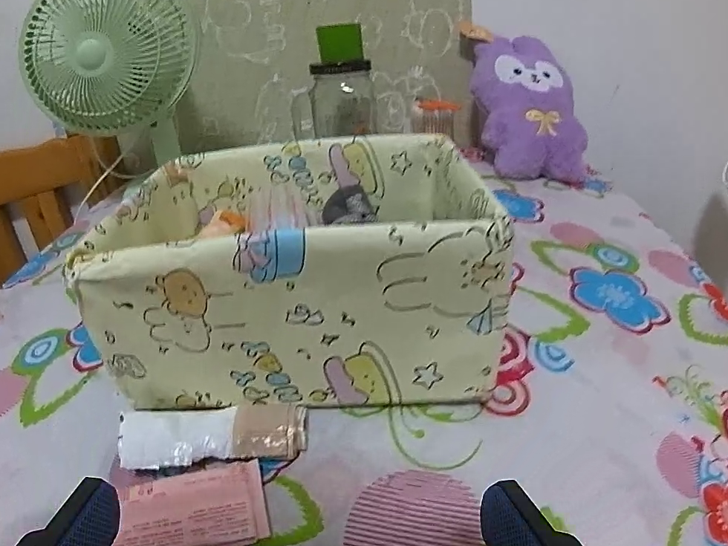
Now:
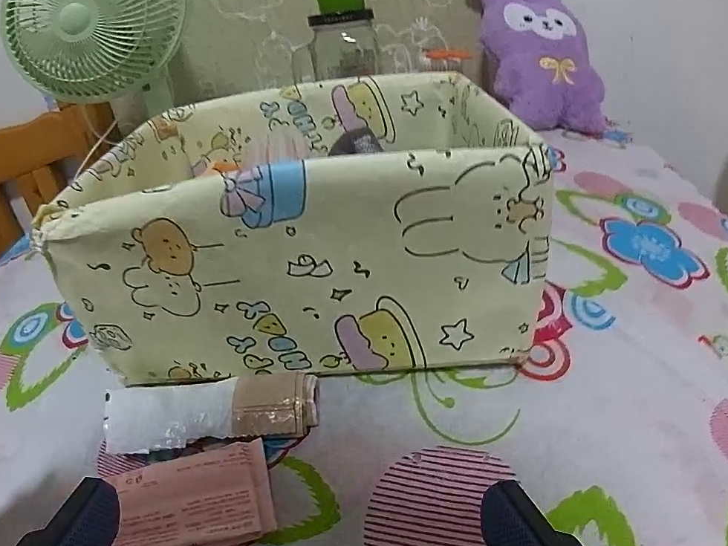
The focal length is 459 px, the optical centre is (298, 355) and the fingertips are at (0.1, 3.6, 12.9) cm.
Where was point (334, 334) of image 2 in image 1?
[323, 373]
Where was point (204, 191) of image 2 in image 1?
[220, 248]
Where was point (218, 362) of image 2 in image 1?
[221, 392]
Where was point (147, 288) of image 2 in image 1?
[164, 326]
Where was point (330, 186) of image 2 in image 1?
[325, 251]
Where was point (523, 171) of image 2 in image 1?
[486, 241]
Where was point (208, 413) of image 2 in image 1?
[211, 437]
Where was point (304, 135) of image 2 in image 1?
[302, 189]
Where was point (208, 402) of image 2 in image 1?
[211, 427]
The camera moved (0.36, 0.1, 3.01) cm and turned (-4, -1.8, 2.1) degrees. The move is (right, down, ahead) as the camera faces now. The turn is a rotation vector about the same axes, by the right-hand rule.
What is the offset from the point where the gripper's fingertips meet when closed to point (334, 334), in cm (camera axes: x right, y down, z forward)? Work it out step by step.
Same point in image 1: (323, 373)
Lens distortion: small
Corrected for the turn = (323, 373) rotated by (4, 1.8, -2.1) degrees = (338, 340)
Shift in y = 340 - 334 = 6 px, too small to triangulate
Depth by eye ≈ 17.7 cm
Right of the camera = (x - centre x) * depth / focal length = (334 - 298) * 17.7 / 459 = 1.4 cm
Down from the camera = (y - centre y) * depth / focal length = (334 - 355) * 17.7 / 459 = -0.8 cm
Offset = (right, down, depth) - fingertips = (1.4, -0.8, 17.7) - (0.1, 3.6, 12.9) = (1.3, -4.4, 4.8) cm
Would the fingertips close on that exact spot? no
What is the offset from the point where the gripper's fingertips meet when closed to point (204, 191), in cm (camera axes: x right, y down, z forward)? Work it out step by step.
Same point in image 1: (220, 248)
Lens distortion: too large to triangulate
Depth by eye ≈ 13.7 cm
Right of the camera ≈ -3.0 cm
Down from the camera ≈ -5.2 cm
Offset = (right, down, depth) - fingertips = (-3.0, -5.2, 13.7) - (0.1, 3.6, 12.9) = (-3.1, -8.8, 0.8) cm
Would the fingertips close on that exact spot? no
